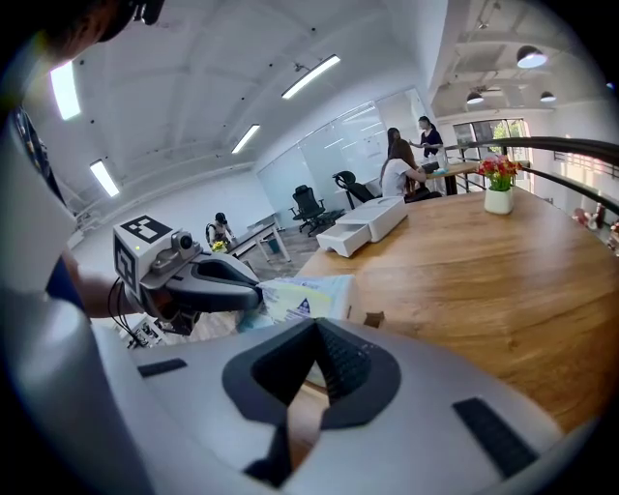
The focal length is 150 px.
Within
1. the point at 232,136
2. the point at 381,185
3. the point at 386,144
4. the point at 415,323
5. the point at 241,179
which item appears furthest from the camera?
the point at 241,179

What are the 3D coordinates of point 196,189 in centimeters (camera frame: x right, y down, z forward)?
(-350.2, -165.6, 347.9)

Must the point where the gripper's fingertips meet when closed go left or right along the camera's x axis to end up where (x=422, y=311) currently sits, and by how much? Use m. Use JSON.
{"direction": "right", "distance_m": 0.197}

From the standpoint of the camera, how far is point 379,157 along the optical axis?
2.78 m

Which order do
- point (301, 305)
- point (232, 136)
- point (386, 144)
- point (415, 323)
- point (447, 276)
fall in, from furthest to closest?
point (232, 136)
point (386, 144)
point (447, 276)
point (415, 323)
point (301, 305)

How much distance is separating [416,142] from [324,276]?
3618 mm

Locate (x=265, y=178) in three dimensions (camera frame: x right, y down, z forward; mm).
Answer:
(-1710, -2338, 4650)

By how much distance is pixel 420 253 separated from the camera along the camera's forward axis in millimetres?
338

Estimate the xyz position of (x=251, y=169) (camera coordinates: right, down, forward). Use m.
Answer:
(-2.278, -2.759, 4.697)

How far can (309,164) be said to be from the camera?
3691mm

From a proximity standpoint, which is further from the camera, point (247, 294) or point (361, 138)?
point (361, 138)

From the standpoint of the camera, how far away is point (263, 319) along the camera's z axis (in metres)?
0.14

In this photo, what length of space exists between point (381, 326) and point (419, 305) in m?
0.12

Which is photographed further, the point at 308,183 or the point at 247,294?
the point at 308,183

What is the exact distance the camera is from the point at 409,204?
26.22 inches

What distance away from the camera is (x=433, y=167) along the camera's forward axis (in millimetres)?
1143

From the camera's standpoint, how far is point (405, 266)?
32.6 cm

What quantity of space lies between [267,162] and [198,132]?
7.386 feet

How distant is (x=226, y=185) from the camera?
411.4cm

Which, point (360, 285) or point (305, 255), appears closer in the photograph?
point (360, 285)

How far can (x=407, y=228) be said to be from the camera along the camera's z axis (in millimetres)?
476

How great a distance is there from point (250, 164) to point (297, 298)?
5638 millimetres

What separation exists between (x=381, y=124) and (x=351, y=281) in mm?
3727

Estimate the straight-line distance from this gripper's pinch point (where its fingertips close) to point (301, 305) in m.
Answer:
0.02

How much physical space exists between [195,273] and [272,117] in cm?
494.9

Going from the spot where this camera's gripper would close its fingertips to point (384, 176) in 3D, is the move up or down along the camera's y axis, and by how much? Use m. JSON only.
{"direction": "up", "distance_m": 0.744}

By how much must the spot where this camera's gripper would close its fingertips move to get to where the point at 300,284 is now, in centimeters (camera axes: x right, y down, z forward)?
(-0.7, -1.4, 3.4)
